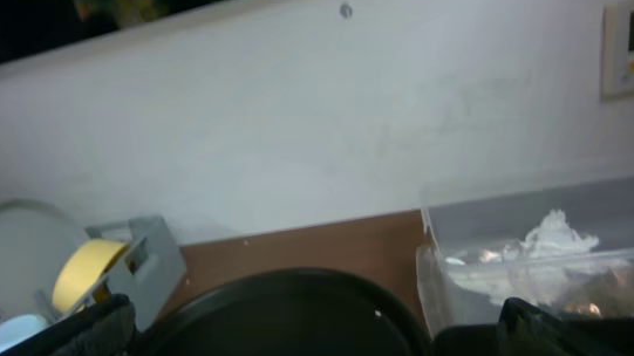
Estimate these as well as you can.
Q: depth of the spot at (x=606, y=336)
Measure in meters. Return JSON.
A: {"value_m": 0.321}
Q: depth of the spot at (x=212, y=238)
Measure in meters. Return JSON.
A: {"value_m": 0.719}
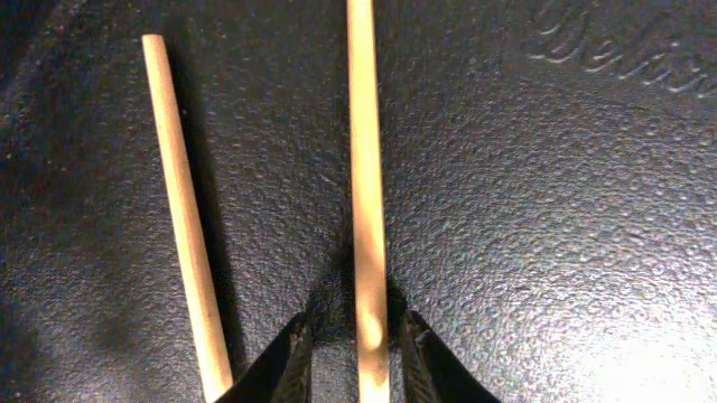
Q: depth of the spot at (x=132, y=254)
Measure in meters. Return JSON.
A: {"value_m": 0.095}
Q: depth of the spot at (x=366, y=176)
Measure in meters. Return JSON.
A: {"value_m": 0.082}
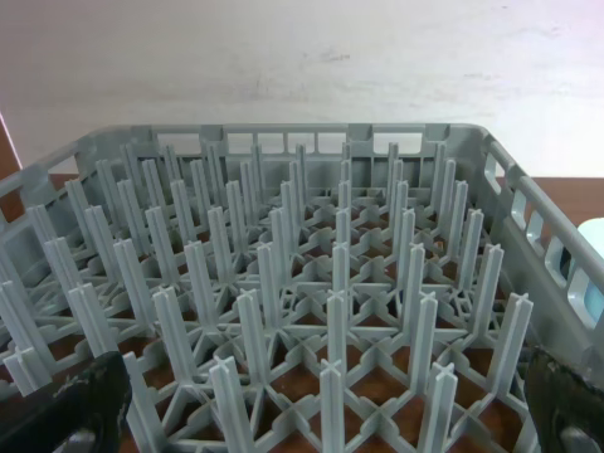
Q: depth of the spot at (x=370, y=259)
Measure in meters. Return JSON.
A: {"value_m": 0.383}
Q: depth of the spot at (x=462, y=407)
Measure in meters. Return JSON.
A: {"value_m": 0.257}
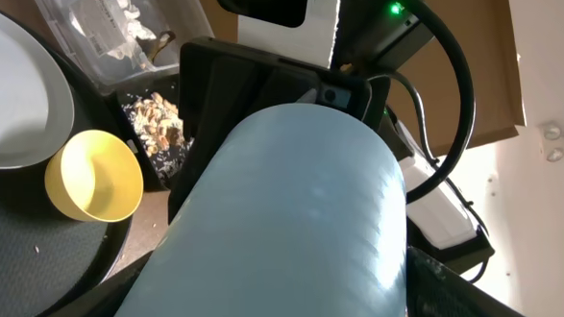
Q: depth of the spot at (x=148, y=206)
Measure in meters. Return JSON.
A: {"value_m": 0.522}
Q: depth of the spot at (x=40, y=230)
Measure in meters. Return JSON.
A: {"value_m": 0.350}
